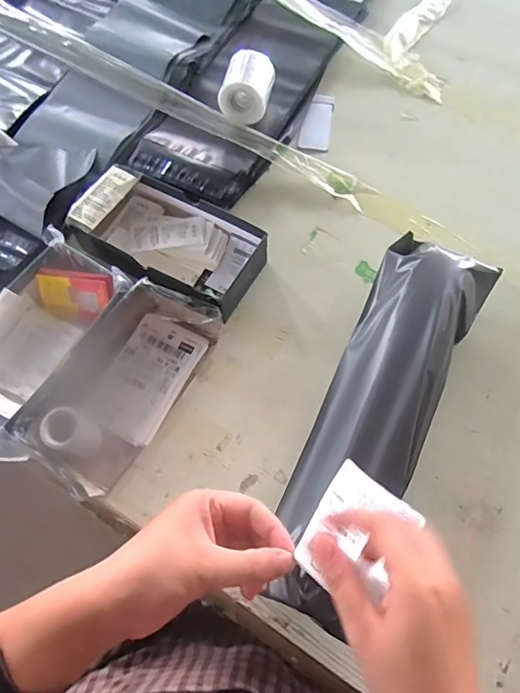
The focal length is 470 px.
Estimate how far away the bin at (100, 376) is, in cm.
50.8
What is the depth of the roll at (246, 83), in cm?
64.1
